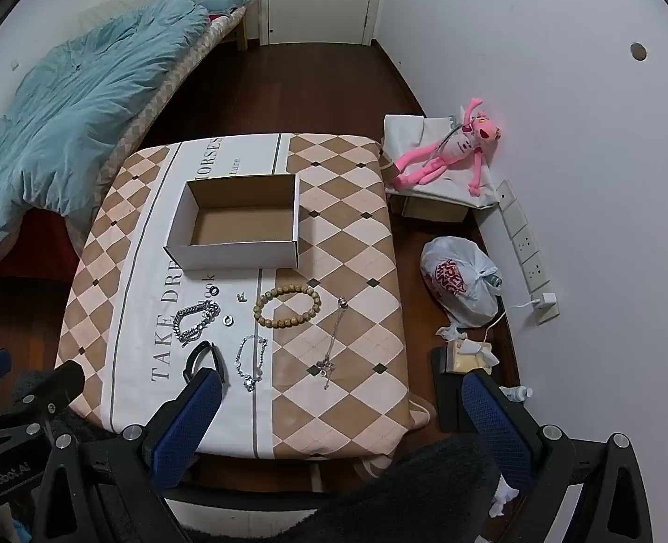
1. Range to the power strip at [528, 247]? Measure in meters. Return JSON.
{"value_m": 0.675}
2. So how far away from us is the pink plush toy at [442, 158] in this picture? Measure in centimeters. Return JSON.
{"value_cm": 87.9}
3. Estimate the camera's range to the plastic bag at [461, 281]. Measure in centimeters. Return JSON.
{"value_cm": 71.6}
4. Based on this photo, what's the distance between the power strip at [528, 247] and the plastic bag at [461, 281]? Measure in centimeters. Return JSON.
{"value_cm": 23.5}
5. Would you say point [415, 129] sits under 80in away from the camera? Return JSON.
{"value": true}
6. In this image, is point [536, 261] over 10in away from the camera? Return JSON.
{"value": true}
